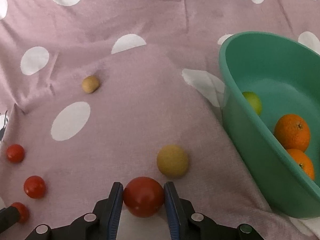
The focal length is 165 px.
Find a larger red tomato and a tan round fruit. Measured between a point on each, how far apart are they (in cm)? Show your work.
Larger red tomato: pixel (144, 196), depth ≈ 10.6 cm
Tan round fruit: pixel (172, 160), depth ≈ 12.9 cm
Difference in the image plane ≈ 3.1 cm
Depth difference = 12.9 − 10.6 = 2.3 cm
Distance = √(difference in the image plane² + depth difference²) = √(3.1² + 2.3²) = 3.9 cm
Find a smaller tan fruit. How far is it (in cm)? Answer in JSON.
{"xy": [90, 84], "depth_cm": 22.8}
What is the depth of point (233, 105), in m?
0.09
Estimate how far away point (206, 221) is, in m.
0.07
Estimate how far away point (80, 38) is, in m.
0.26
